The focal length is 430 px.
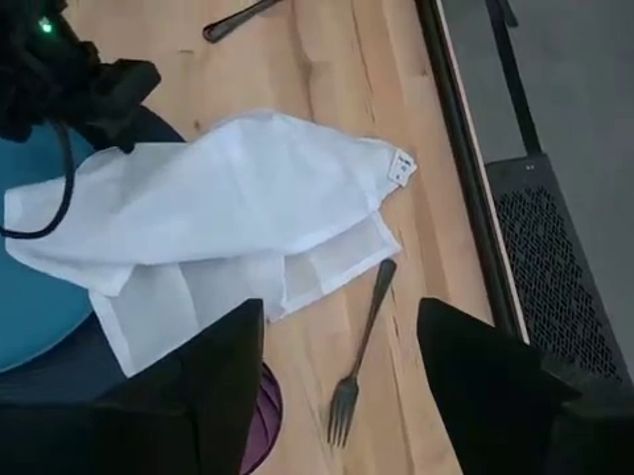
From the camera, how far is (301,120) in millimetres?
492

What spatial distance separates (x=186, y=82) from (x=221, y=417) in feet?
1.612

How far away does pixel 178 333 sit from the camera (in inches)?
16.31

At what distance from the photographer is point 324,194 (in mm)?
467

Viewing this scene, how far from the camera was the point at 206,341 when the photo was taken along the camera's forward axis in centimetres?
7.8

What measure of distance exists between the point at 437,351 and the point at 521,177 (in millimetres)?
872

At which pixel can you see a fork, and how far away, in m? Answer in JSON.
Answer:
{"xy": [357, 359], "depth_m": 0.465}

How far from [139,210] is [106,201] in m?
0.031

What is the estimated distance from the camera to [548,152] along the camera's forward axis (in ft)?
5.527

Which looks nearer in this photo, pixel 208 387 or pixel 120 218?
pixel 208 387

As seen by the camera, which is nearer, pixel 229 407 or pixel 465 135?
pixel 229 407

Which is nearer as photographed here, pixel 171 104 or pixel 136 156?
pixel 136 156

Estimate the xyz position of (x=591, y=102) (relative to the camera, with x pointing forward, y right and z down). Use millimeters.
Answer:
(1820, 1137, -563)

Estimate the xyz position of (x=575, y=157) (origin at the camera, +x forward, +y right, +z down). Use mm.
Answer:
(1718, 1012, -314)

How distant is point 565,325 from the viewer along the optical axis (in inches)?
31.94

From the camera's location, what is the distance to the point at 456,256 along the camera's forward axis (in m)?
0.533

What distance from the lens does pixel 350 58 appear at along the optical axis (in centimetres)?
56.2

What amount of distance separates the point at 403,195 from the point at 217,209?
0.233m
